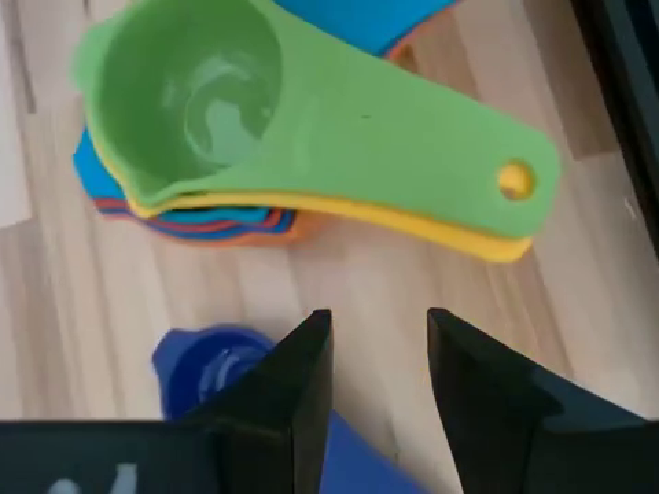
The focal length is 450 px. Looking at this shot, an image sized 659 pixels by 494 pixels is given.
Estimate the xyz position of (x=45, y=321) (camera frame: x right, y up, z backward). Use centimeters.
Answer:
(-13.1, -3.5, -20.9)

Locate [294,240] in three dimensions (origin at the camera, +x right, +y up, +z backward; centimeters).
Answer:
(-1.4, 0.3, -18.5)

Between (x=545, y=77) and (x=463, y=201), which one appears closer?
(x=463, y=201)

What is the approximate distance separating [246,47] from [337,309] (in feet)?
0.33

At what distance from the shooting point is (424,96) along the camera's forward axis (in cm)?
11.1

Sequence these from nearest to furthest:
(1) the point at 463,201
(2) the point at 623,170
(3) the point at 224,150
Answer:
1. (1) the point at 463,201
2. (3) the point at 224,150
3. (2) the point at 623,170

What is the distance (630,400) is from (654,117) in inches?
3.85

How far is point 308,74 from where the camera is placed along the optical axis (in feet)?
0.37

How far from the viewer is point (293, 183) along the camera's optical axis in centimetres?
11.2

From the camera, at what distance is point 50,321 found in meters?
0.21

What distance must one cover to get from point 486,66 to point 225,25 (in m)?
0.10

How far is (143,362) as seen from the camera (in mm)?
196

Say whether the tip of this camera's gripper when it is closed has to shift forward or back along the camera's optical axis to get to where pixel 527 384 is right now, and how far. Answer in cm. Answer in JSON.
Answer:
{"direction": "back", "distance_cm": 4.2}

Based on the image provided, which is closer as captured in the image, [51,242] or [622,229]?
[622,229]

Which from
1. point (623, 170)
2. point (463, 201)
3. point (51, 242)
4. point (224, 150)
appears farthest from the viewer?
point (51, 242)

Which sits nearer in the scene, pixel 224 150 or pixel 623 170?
pixel 224 150

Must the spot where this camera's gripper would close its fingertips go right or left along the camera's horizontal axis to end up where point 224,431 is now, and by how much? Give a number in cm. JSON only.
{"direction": "left", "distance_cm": 2.2}

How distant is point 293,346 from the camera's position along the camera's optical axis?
83 millimetres

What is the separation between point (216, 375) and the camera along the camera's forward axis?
7.07 inches

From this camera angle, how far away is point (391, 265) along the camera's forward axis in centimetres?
17.6

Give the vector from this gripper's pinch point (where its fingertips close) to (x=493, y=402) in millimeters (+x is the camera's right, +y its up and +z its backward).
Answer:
(13, -6, 38)

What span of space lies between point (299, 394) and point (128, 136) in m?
0.10

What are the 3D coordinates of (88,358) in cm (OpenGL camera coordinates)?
(-10.8, -5.0, -20.2)

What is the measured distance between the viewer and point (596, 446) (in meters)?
0.05

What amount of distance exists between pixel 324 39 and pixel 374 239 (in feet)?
0.27

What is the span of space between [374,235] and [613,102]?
3.94 inches

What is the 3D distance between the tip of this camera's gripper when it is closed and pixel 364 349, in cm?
7.0
